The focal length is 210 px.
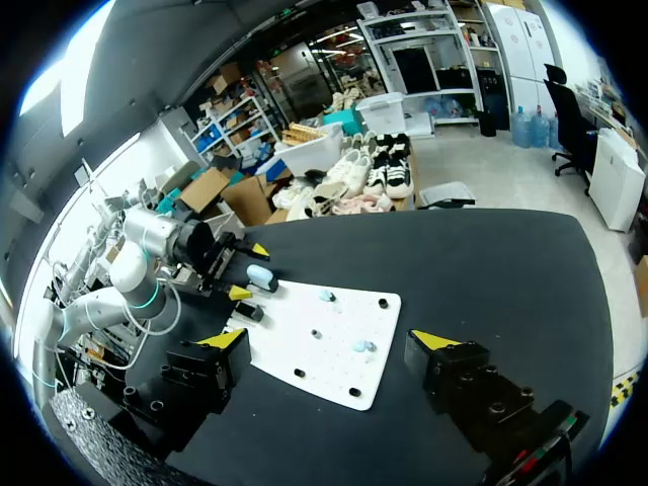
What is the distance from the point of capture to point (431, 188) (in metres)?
1.50

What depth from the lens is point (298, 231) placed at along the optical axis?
0.49m

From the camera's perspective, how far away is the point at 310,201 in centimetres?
85.8

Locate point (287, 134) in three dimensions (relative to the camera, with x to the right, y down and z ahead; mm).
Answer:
(-277, -802, 1247)

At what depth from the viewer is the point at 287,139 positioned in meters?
1.27

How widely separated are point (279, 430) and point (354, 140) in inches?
52.36

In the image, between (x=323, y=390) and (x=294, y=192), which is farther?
(x=294, y=192)

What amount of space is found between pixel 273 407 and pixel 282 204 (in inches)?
39.16

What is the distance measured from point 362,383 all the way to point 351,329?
7.5 centimetres

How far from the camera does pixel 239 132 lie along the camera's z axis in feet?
10.69

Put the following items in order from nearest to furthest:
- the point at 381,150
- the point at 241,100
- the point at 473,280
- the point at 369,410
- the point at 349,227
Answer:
1. the point at 369,410
2. the point at 473,280
3. the point at 349,227
4. the point at 381,150
5. the point at 241,100

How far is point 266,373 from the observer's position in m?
0.28

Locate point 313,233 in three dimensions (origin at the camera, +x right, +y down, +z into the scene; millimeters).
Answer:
(-33, -45, 459)

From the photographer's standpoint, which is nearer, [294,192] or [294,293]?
[294,293]

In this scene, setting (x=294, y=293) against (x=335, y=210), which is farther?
(x=335, y=210)

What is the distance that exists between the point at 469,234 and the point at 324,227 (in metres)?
0.29

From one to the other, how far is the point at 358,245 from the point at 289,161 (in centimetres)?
107.1

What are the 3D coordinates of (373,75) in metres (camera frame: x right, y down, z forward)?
(0.839, -3.378, 2.920)

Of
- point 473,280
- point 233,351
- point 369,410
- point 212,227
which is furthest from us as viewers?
point 212,227

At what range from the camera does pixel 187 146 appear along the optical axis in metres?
3.90

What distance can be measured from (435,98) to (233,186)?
2733 millimetres

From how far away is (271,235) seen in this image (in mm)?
526

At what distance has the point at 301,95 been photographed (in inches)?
117.86
